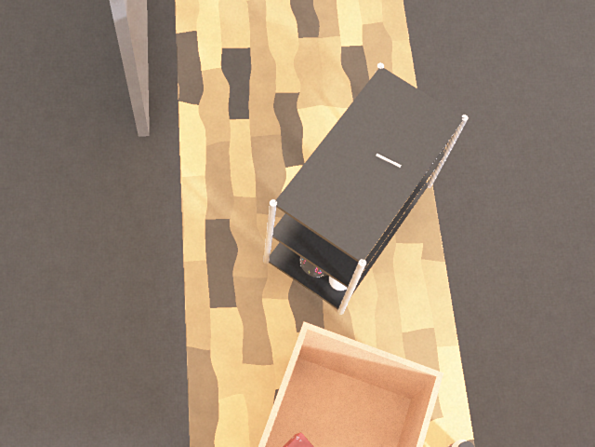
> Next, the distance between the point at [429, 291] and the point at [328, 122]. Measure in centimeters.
45 cm
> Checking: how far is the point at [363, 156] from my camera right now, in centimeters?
148 cm
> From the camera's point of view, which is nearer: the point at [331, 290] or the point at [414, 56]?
the point at [331, 290]
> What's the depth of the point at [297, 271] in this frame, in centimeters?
170 cm
